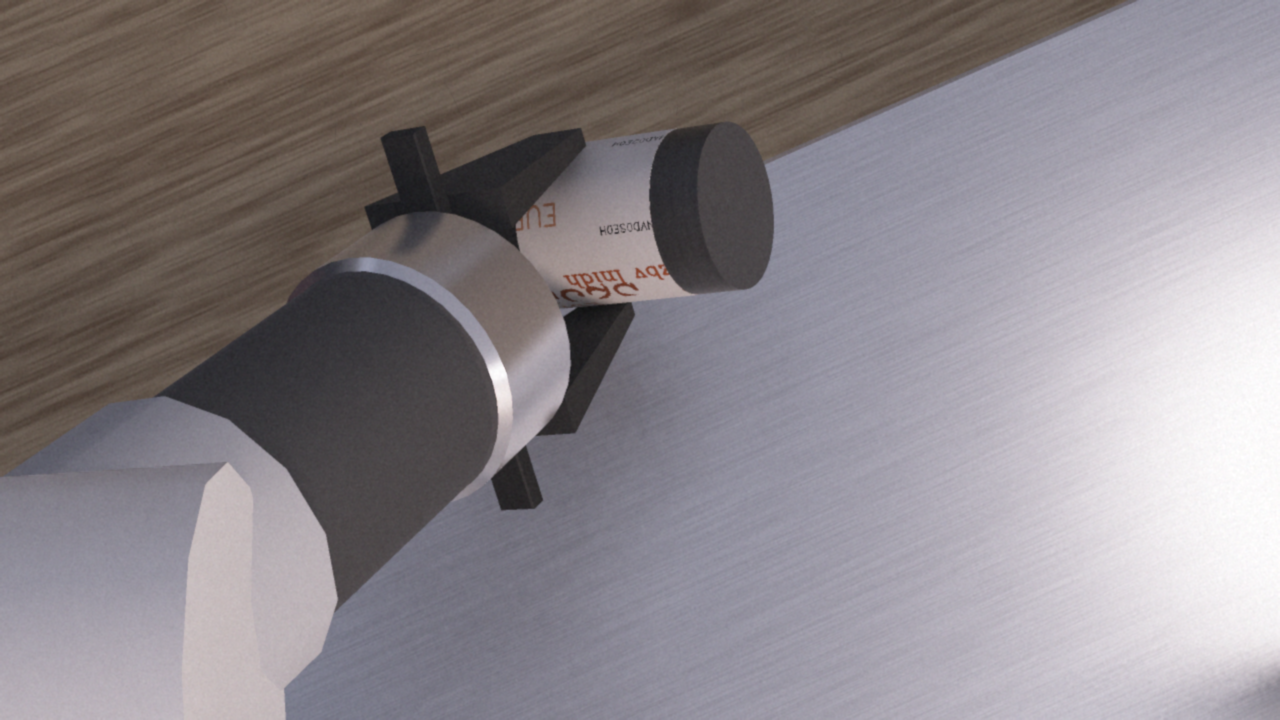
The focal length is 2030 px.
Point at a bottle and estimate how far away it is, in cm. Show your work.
Pixel: (653, 218)
Opposite edges: (623, 136), (643, 299)
Size in pixels = √((643 − 623)² + (299 − 136)²) = 164 px
Actual size ≈ 4.6 cm
Depth = focal length × actual size ÷ size in pixels = 2030 × 4.6 ÷ 164 = 56.9 cm
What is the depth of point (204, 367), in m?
0.45
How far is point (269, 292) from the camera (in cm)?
156.5
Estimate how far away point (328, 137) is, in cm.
157.5
